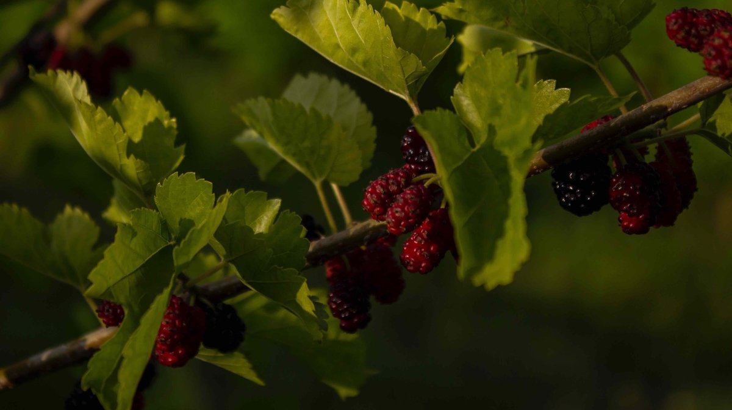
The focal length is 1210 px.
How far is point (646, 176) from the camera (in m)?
0.374
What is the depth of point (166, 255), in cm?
36.0
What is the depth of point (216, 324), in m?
0.410
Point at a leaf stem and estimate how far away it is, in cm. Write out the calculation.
Location: (326, 206)
Opposite edges: (317, 182), (335, 232)
Size in the image = √((335 - 317)² + (232 - 182)²) = 53 px
Actual size ≈ 1.9 cm
Distance from the camera = focal length · actual size / size in the image = 1210 · 1.9 / 53 = 43.4 cm
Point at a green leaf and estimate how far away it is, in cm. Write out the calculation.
Location: (489, 161)
Opposite edges: (482, 284), (498, 49)
Size in the image = √((498 - 482)² + (284 - 49)²) = 236 px
Actual size ≈ 6.3 cm
Distance from the camera = focal length · actual size / size in the image = 1210 · 6.3 / 236 = 32.3 cm
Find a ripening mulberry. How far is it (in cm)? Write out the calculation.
Location: (636, 197)
Opposite edges: (634, 162), (637, 233)
Size in the image = √((637 - 634)² + (233 - 162)²) = 71 px
Actual size ≈ 2.2 cm
Distance from the camera = focal length · actual size / size in the image = 1210 · 2.2 / 71 = 37.5 cm
